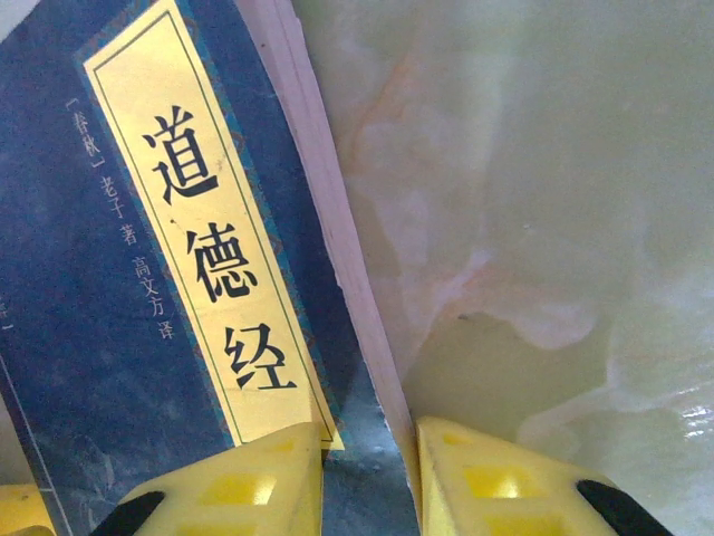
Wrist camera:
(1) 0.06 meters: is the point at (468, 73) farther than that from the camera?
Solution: Yes
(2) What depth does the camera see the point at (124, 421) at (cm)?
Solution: Roughly 11.5 centimeters
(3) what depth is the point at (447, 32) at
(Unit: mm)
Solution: Roughly 74 millimeters
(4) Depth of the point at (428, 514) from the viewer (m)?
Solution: Roughly 0.075 meters
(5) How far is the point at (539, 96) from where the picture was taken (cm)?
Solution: Roughly 7.1 centimeters
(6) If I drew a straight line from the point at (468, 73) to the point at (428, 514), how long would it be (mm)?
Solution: Roughly 76 millimeters
